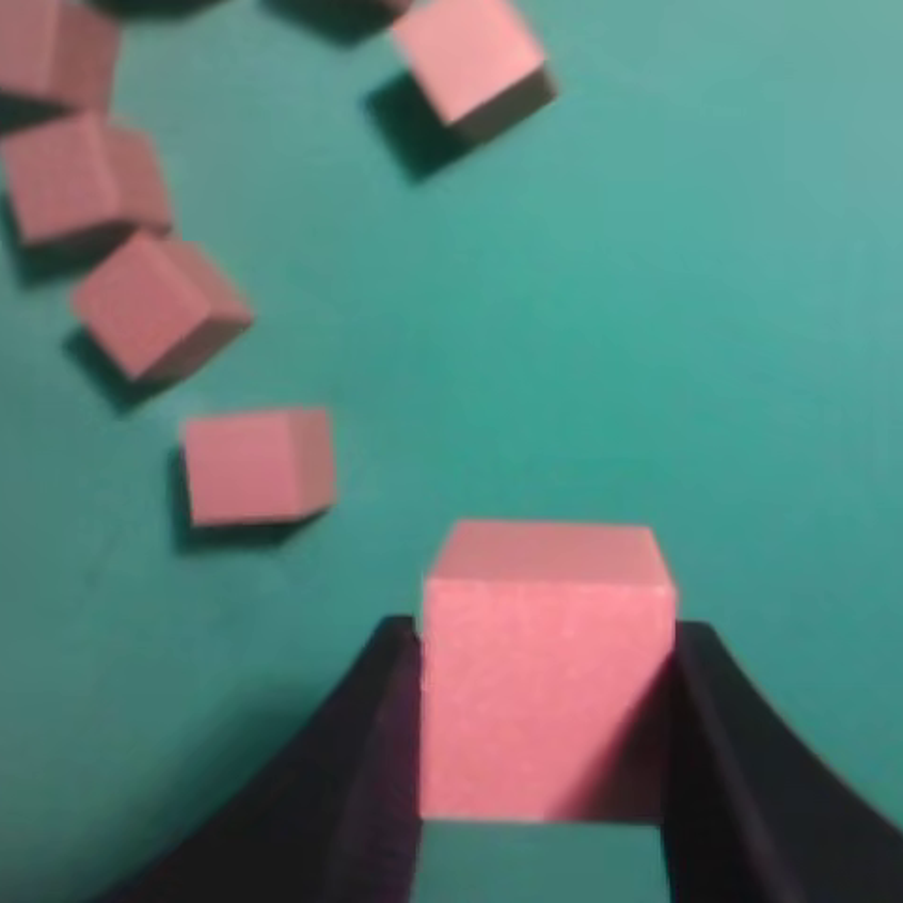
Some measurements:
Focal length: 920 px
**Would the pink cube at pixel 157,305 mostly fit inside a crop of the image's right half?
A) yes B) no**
B) no

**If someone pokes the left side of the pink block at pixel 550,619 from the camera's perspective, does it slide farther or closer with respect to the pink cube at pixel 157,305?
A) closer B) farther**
B) farther

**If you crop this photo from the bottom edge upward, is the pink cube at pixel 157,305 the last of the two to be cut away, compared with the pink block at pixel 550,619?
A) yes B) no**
A) yes

